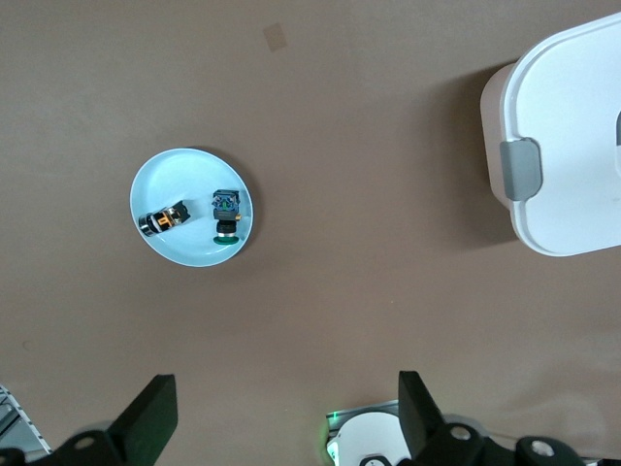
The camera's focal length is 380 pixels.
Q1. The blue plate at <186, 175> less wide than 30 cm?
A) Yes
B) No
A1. A

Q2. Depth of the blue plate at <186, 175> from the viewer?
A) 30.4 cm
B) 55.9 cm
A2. B

